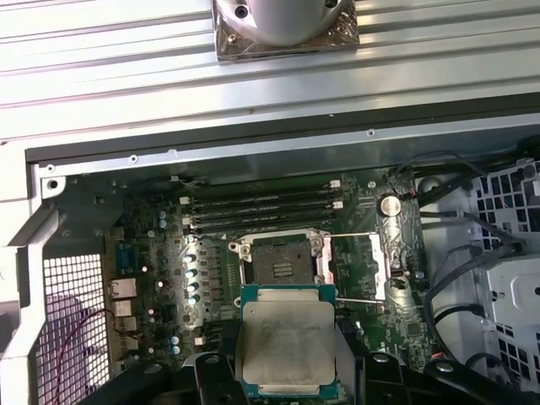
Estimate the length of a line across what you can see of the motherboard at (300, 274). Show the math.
Real size ~ 30.2 cm
Edge pixels: (109, 287), (424, 267)
Apparent size = sqrt((424 - 109)**2 + (287 - 267)**2) = 316 px
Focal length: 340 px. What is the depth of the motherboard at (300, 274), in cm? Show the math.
Depth = focal length * real size / apparent size = 340 * 30.2 / 316 = 32.5 cm
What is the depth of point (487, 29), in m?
0.362
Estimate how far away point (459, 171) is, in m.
0.350
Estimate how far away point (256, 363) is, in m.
0.159
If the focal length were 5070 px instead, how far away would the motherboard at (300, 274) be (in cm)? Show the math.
Depth = focal length * real size / apparent size = 5070 * 30.2 / 316 = 484.5 cm
